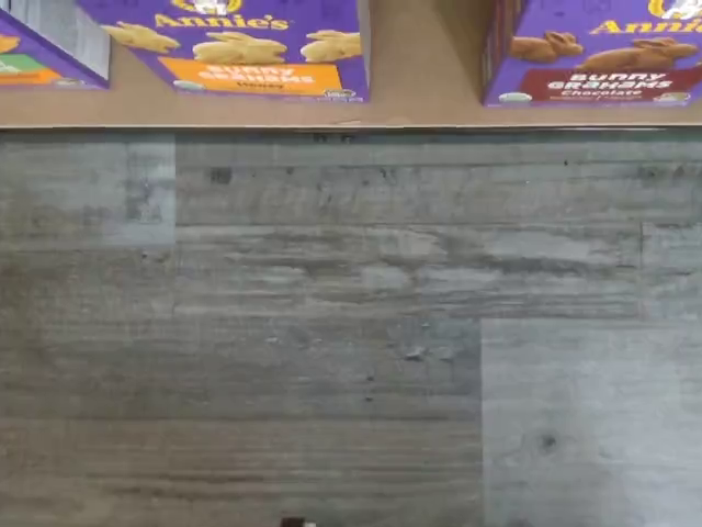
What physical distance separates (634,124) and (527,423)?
23.6 centimetres

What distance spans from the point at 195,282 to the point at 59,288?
0.113m

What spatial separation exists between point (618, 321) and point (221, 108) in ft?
1.120

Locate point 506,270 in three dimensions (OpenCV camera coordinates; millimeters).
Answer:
(116, -4, 525)

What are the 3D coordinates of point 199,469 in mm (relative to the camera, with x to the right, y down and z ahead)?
(-130, 156, 536)

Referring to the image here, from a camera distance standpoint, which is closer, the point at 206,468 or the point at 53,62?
the point at 53,62

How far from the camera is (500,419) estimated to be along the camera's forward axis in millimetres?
523

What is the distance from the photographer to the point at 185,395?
0.538 meters

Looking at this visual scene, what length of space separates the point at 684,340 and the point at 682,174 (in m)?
0.130

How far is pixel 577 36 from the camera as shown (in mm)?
329

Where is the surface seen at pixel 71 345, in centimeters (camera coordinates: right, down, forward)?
(-23.6, 5.7, 54.4)

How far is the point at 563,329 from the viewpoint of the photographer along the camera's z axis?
52.2cm

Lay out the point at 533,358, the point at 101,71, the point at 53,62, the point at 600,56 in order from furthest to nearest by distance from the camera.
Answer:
the point at 533,358 > the point at 101,71 > the point at 53,62 > the point at 600,56

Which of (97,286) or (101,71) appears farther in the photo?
(97,286)

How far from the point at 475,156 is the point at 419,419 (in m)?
0.215

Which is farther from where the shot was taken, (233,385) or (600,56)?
(233,385)

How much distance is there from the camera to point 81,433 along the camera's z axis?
54.2cm

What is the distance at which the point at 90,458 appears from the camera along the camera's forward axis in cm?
54.1

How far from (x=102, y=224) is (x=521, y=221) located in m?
0.340

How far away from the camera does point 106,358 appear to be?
0.542m

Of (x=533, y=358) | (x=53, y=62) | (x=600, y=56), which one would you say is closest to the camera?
(x=600, y=56)

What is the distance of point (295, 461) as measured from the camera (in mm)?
532

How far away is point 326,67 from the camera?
1.274 ft
